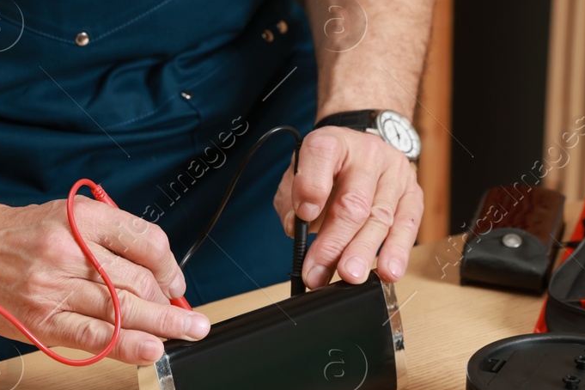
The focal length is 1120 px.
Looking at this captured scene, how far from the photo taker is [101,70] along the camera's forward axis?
1249 millimetres

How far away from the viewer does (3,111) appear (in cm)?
120

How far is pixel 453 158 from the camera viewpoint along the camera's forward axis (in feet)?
9.44

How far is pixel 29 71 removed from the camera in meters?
1.20

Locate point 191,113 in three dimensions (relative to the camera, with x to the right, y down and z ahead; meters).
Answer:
(-0.12, -0.10, 1.30)

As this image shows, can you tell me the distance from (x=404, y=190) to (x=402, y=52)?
0.35 meters

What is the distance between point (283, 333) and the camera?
2.77 ft

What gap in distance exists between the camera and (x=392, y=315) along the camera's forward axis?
914mm

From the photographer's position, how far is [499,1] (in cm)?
269

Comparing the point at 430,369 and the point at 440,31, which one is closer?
the point at 430,369

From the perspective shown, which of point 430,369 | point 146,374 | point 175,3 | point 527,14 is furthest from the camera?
point 527,14

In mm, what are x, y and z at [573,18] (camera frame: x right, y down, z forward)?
(603, -382, 2500)

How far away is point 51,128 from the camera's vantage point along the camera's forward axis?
1.24m

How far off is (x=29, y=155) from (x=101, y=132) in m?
0.09

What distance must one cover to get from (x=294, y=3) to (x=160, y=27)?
294 mm

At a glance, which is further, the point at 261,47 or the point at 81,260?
the point at 261,47

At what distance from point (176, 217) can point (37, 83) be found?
233mm

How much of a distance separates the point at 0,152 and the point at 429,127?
1.62m

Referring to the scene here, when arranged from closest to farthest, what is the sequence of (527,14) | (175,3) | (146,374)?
(146,374) < (175,3) < (527,14)

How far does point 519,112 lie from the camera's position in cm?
272

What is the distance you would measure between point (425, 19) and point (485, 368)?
0.68 m

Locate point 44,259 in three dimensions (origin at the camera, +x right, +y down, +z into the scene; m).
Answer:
(-0.19, 0.05, 0.85)
